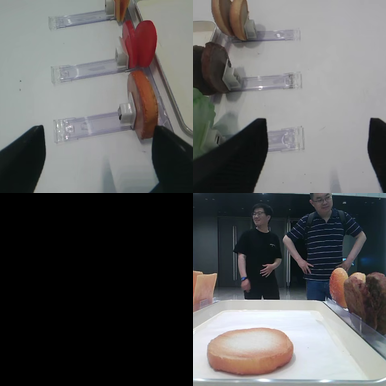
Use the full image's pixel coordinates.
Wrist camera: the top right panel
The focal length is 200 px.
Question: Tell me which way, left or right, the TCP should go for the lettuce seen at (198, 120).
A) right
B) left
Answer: B) left

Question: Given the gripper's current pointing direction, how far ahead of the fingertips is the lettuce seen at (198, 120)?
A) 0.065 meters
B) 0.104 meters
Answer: B) 0.104 meters

